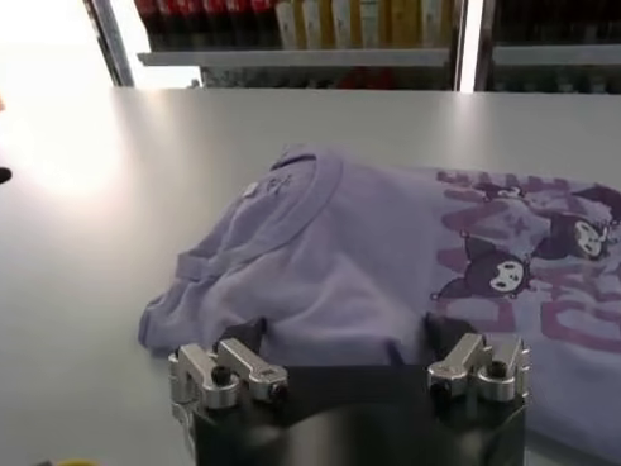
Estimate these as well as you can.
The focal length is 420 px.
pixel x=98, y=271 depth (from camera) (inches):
11.9
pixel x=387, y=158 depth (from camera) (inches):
15.0
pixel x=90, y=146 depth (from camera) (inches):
19.1
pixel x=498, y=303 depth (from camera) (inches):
8.4
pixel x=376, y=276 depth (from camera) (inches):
9.2
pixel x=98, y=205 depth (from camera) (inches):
14.8
